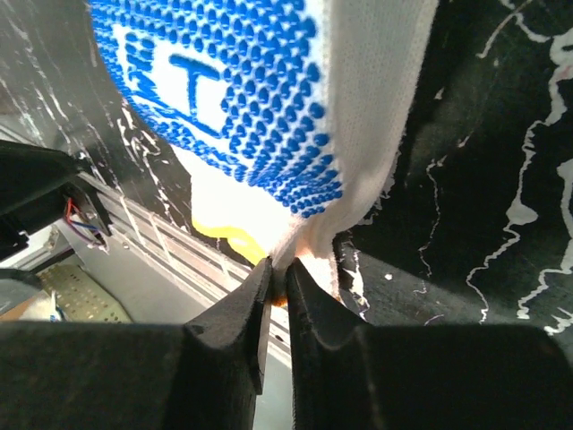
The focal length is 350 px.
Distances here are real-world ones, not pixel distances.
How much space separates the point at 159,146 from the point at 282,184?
0.14m

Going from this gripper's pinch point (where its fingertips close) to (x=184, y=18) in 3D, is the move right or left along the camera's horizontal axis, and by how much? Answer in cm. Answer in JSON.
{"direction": "left", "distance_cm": 2.0}

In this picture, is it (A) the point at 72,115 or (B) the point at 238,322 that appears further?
(A) the point at 72,115

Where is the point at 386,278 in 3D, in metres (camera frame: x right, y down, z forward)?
(0.041, 0.025, 0.146)

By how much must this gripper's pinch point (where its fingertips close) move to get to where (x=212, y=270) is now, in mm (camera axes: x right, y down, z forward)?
(-56, 21, 127)

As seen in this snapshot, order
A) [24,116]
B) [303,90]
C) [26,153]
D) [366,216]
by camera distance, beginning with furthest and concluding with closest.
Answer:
[24,116] → [26,153] → [366,216] → [303,90]

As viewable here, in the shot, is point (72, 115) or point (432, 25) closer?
point (432, 25)

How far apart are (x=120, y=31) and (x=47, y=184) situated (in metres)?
0.12

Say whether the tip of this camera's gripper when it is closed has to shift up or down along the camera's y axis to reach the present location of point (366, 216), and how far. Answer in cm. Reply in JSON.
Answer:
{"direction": "up", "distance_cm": 2.1}

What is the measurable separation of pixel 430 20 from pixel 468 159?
37 millimetres

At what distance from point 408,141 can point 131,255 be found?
392mm

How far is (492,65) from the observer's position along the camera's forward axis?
80 millimetres

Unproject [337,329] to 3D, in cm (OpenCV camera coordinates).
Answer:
(1.1, 2.4, 7.5)

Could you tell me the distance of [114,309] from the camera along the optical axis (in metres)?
0.71

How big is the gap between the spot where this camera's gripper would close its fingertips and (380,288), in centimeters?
4.4

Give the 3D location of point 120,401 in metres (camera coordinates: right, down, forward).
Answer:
(-0.014, 0.015, 0.029)

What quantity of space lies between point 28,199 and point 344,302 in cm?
17.1

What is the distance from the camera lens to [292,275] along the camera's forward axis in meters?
0.12

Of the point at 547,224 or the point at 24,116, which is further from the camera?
the point at 24,116

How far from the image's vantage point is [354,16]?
0.07 meters

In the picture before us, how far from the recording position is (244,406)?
2.41 inches

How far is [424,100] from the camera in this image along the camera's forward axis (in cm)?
9.4

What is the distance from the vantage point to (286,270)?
5.39 inches

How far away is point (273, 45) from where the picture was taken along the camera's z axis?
7.2cm

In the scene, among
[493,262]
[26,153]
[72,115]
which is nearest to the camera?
[493,262]

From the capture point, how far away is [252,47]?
2.90 inches
